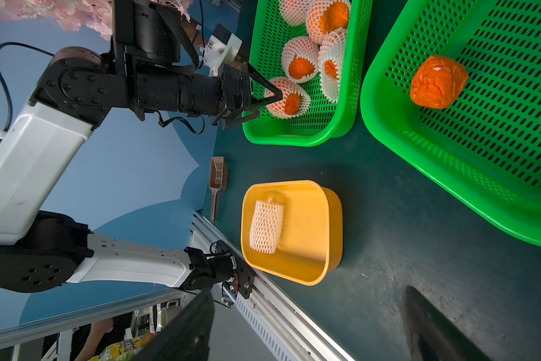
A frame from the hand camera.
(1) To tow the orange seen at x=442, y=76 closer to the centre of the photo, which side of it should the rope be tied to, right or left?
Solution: left
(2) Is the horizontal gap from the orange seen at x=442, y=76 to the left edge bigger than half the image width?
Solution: yes
